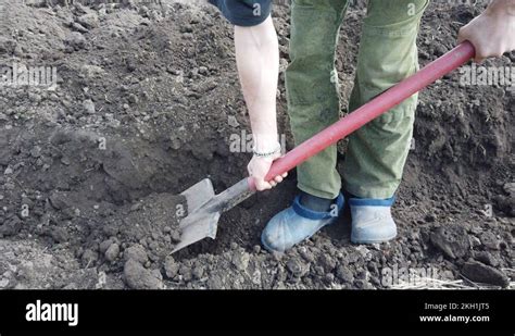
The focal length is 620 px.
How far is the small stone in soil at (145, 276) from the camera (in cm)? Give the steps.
Endpoints: (122, 277), (160, 277)
Real span ≈ 14.8 cm
Span in pixels = 160 - 122 = 38 px
Depth = focal length * real span / span in pixels = 620 * 14.8 / 38 = 241.5 cm
